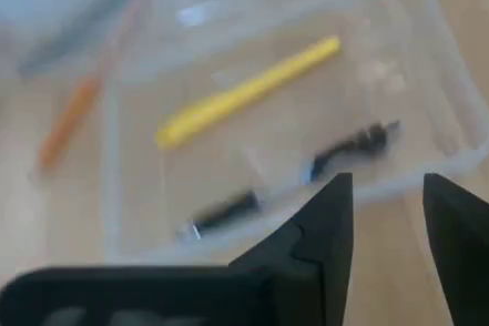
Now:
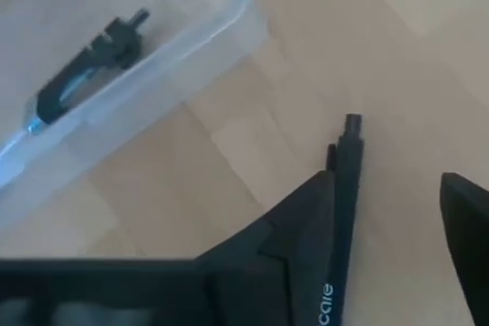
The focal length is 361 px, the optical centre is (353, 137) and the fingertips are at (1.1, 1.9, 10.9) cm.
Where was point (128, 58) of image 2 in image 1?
[373, 146]
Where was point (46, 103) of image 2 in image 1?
[317, 167]
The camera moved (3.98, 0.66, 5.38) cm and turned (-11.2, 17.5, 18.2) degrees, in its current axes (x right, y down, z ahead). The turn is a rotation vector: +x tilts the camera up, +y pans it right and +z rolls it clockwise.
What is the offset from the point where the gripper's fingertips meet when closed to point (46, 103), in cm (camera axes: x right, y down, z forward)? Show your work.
Same point in image 1: (317, 167)
Lens distortion: small
Corrected for the turn = (317, 167) rotated by (11.2, -17.5, -18.2) degrees = (201, 125)
Parallax in x = 201 - 46 = 155 px
Pixels from centre = 201 - 353 = -152 px
Depth = (focal length * move right - pixels from centre * move ahead) / parallax = (361 * 3.98 - (-152) * 5.38) / 155 = (1436.78 - (-817.76)) / 155 = 2254.54 / 155 = 14.5 cm
Right of the camera ~ -12.5 cm
Down from the camera ~ -1.4 cm
Offset = (right, down, depth) - fingertips = (-12.5, -1.4, 14.5) - (1.1, 1.9, 10.9) = (-13.6, -3.3, 3.6) cm
Is that point where the fingertips would close? no
